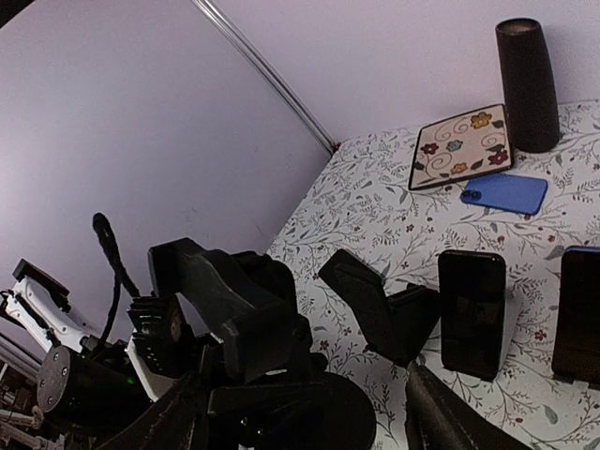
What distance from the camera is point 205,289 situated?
127 mm

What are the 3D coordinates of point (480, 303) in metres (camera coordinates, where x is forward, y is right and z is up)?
(0.267, 0.172, -0.077)

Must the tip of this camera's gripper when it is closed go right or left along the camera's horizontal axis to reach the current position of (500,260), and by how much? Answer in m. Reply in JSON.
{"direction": "right", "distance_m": 0.174}

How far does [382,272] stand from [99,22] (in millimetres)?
879

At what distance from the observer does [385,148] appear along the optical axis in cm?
77.5

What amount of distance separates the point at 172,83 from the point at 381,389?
0.808m

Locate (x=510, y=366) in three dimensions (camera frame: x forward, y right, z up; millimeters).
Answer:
(282, 237, -161)

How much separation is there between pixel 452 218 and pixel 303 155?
1.917 feet

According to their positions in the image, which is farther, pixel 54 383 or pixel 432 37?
pixel 432 37

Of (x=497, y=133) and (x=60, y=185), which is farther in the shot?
(x=60, y=185)

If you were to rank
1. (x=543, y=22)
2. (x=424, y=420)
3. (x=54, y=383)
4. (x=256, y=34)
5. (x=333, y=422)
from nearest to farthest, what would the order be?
(x=424, y=420)
(x=54, y=383)
(x=333, y=422)
(x=543, y=22)
(x=256, y=34)

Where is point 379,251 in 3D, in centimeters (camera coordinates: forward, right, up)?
(55.8, 14.0, -5.1)

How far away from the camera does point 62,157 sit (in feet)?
1.911

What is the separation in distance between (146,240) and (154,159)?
0.198 meters

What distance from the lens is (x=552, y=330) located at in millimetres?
271

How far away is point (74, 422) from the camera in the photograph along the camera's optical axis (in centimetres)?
16.1

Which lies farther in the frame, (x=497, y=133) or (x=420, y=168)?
(x=420, y=168)

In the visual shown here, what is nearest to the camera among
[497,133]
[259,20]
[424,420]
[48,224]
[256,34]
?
[424,420]

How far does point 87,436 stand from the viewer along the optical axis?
172 mm

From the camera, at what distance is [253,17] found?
2.388ft

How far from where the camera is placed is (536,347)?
27.3 centimetres

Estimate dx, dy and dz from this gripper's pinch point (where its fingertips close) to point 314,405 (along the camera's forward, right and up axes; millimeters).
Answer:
(102, 8, -73)

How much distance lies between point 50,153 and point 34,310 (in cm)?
44.8

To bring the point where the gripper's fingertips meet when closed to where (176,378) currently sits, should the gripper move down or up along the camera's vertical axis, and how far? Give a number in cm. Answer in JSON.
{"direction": "down", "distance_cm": 4.6}

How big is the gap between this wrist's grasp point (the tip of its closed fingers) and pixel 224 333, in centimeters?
3.2

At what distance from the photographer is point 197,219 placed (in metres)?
0.795

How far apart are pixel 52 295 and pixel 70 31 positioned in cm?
64.4
